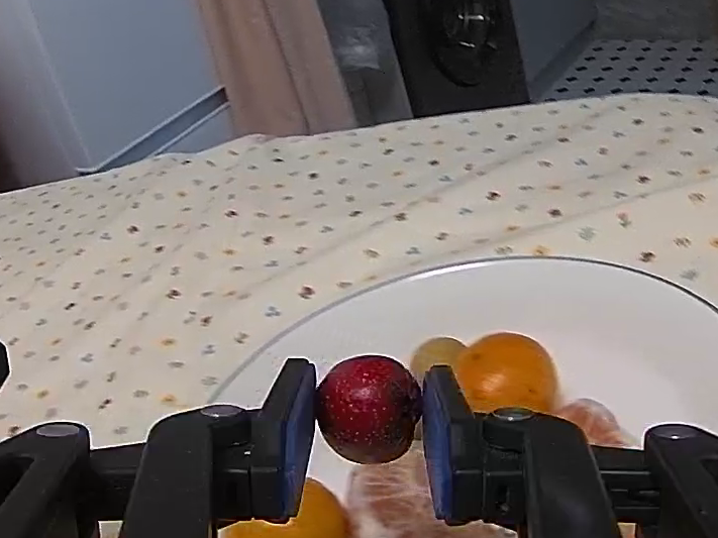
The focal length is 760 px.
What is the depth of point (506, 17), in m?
2.165
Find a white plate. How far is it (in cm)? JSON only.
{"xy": [630, 341], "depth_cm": 27.0}
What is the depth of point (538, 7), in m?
2.354
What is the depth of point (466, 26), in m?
1.983
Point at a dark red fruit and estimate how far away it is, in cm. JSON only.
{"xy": [366, 396], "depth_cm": 13.0}
